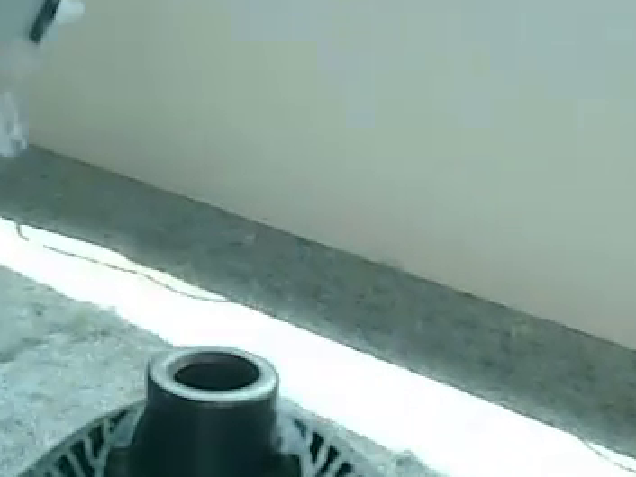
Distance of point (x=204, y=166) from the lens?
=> 22.8 inches.
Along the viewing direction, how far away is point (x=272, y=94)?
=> 21.1 inches.
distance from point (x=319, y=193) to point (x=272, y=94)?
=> 2.8 inches.
